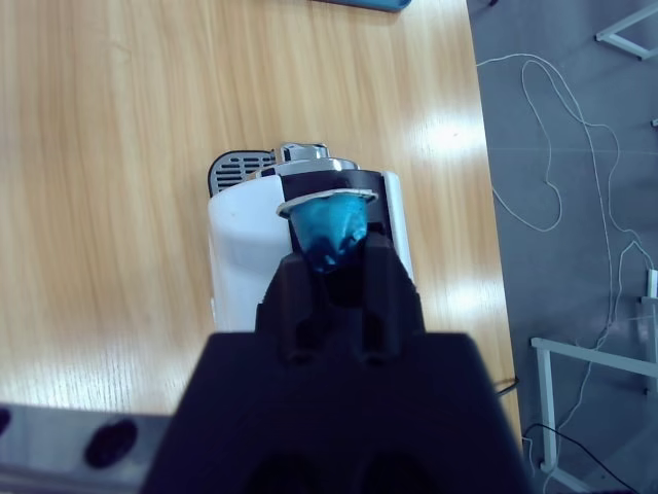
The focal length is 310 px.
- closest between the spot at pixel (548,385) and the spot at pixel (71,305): The spot at pixel (71,305)
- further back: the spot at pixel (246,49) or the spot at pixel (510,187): The spot at pixel (510,187)
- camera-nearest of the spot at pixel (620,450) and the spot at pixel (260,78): The spot at pixel (260,78)
